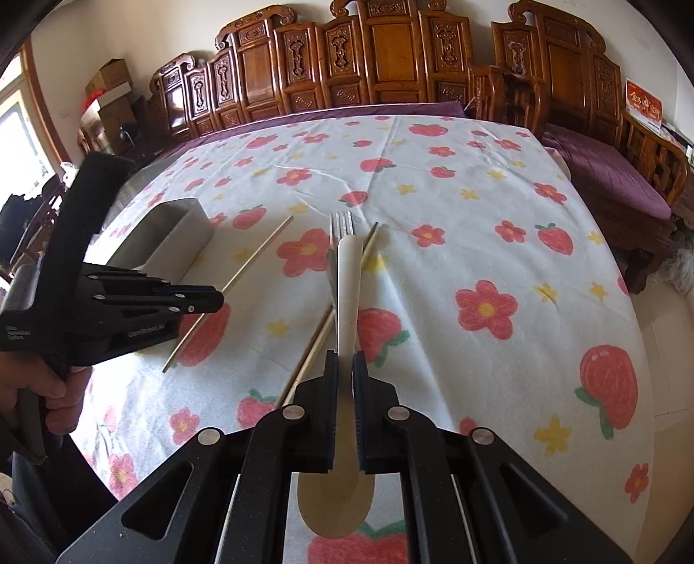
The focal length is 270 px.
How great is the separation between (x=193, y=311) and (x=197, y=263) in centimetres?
15.1

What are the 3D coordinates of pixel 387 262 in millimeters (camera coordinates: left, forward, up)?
(-37, 249, 18)

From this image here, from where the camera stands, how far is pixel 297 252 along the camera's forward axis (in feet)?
0.914

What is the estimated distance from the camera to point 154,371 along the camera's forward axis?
8.23 inches

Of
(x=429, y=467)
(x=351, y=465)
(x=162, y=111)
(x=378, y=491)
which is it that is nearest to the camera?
(x=429, y=467)

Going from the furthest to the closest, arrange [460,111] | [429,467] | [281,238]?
1. [460,111]
2. [281,238]
3. [429,467]

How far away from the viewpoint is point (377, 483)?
134 millimetres

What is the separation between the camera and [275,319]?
0.229 metres

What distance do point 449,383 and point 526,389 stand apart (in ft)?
0.199

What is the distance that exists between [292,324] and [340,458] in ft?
0.438

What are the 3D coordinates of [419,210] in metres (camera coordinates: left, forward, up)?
(-0.083, 0.294, 0.082)

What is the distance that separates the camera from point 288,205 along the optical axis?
0.345 metres

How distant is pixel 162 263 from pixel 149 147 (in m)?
1.975

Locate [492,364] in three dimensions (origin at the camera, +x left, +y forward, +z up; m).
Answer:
(-0.106, 0.170, -0.058)

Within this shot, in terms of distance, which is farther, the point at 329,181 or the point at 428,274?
the point at 329,181

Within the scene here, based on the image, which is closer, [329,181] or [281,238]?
[281,238]

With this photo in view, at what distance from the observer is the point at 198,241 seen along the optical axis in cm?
30.8

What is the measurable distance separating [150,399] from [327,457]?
8.98 inches

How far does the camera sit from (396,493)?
127 millimetres

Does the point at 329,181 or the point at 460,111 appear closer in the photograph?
the point at 329,181

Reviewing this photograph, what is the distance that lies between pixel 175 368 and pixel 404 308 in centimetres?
21.5

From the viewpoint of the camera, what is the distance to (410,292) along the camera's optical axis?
0.736ft

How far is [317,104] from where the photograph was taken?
1.124 metres
